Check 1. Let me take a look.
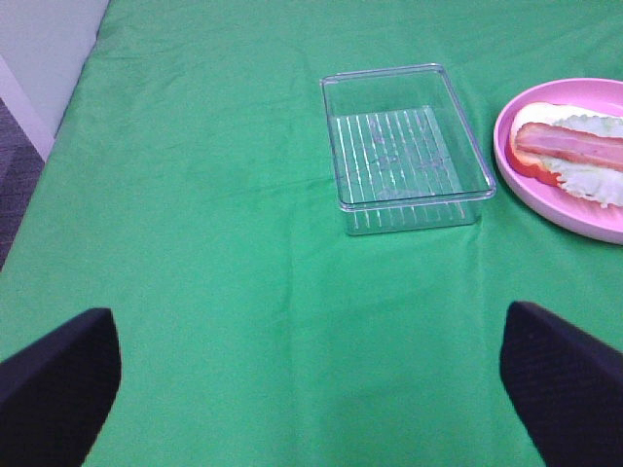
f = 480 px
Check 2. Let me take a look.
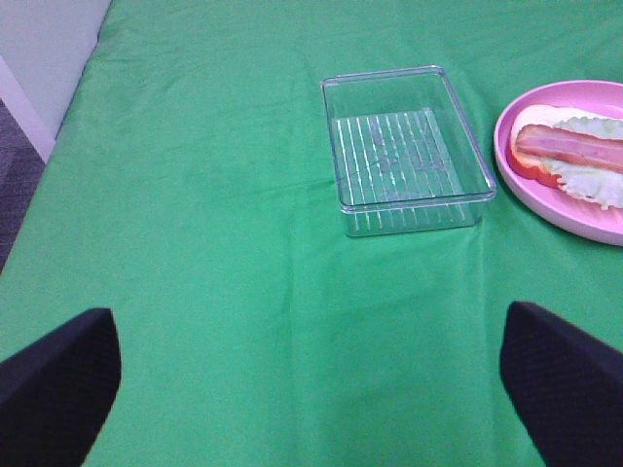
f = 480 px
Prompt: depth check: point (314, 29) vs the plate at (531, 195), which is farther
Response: Point (314, 29).

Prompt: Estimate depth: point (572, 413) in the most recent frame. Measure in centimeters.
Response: 9.4 cm.

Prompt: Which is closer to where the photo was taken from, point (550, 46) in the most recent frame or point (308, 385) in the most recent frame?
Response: Point (308, 385) in the most recent frame.

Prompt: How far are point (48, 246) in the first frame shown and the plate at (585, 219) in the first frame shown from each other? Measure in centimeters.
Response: 48.0 cm.

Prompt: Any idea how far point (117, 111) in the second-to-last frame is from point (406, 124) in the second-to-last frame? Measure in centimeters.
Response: 34.1 cm.

